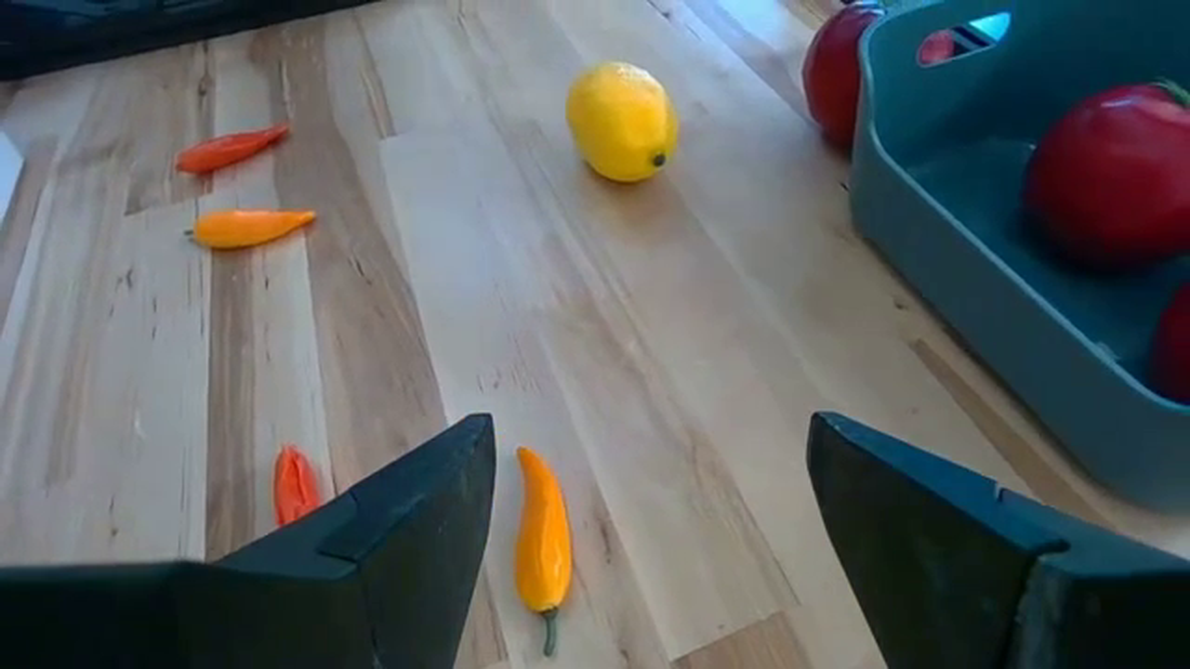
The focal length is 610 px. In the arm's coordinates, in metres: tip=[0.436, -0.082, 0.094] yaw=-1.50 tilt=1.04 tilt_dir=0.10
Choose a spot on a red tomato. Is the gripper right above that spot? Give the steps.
Red tomato: pixel (1109, 164)
Where the gripper would land: (657, 596)
Offset right in the image ≈ 0.171 m
Offset up in the image ≈ 0.132 m
Image right, in the arm's axes = (cos(yaw), sin(yaw)) = (cos(-1.50), sin(-1.50)) = (0.071, -0.997)
Image up, in the arm's axes = (-sin(yaw), cos(yaw)) = (0.997, 0.071)
Move = offset right × image right + offset up × image up = 0.171 × (0.071, -0.997) + 0.132 × (0.997, 0.071) = (0.144, -0.161) m
New position = tip + move = (0.436, -0.082) + (0.144, -0.161) = (0.580, -0.243) m
Distance to move = √(0.144² + (-0.161)²) = 0.216 m
Lined up (within 0.02 m)? 0.216 ≥ 0.02, so no
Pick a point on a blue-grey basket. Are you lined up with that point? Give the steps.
Blue-grey basket: pixel (1055, 324)
Where the gripper would land: (657, 596)
Offset right in the image ≈ 0.124 m
Offset up in the image ≈ 0.063 m
Image right, in the arm's axes = (cos(yaw), sin(yaw)) = (cos(-1.50), sin(-1.50)) = (0.071, -0.997)
Image up, in the arm's axes = (-sin(yaw), cos(yaw)) = (0.997, 0.071)
Move = offset right × image right + offset up × image up = 0.124 × (0.071, -0.997) + 0.063 × (0.997, 0.071) = (0.072, -0.119) m
New position = tip + move = (0.436, -0.082) + (0.072, -0.119) = (0.508, -0.201) m
Distance to move = √(0.072² + (-0.119)²) = 0.139 m
Lined up (within 0.02 m)? 0.139 ≥ 0.02, so no
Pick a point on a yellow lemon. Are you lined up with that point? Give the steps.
Yellow lemon: pixel (621, 114)
Where the gripper would land: (657, 596)
Offset right in the image ≈ -0.006 m
Offset up in the image ≈ 0.197 m
Image right, in the arm's axes = (cos(yaw), sin(yaw)) = (cos(-1.50), sin(-1.50)) = (0.071, -0.997)
Image up, in the arm's axes = (-sin(yaw), cos(yaw)) = (0.997, 0.071)
Move = offset right × image right + offset up × image up = -0.006 × (0.071, -0.997) + 0.197 × (0.997, 0.071) = (0.196, 0.020) m
New position = tip + move = (0.436, -0.082) + (0.196, 0.020) = (0.632, -0.062) m
Distance to move = √(0.196² + 0.020²) = 0.197 m
Lined up (within 0.02 m)? 0.197 ≥ 0.02, so no
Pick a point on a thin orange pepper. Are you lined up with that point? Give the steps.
Thin orange pepper: pixel (220, 151)
Where the gripper would land: (657, 596)
Offset right in the image ≈ -0.224 m
Offset up in the image ≈ 0.224 m
Image right, in the arm's axes = (cos(yaw), sin(yaw)) = (cos(-1.50), sin(-1.50)) = (0.071, -0.997)
Image up, in the arm's axes = (-sin(yaw), cos(yaw)) = (0.997, 0.071)
Move = offset right × image right + offset up × image up = -0.224 × (0.071, -0.997) + 0.224 × (0.997, 0.071) = (0.207, 0.239) m
New position = tip + move = (0.436, -0.082) + (0.207, 0.239) = (0.643, 0.157) m
Distance to move = √(0.207² + 0.239²) = 0.316 m
Lined up (within 0.02 m)? 0.316 ≥ 0.02, so no
